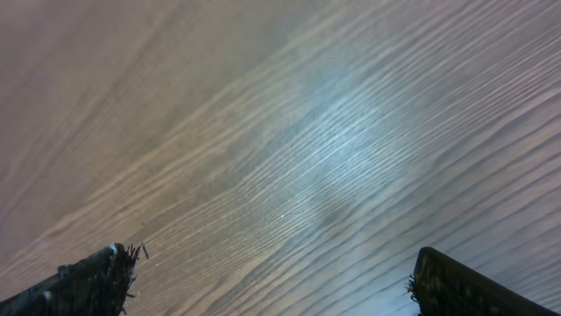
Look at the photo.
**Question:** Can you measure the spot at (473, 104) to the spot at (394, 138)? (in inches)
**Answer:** About 2.5in, straight-line.

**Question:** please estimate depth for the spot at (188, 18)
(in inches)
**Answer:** Roughly 12.3in.

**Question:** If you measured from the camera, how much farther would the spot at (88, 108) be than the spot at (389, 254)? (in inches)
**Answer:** About 4.8in.

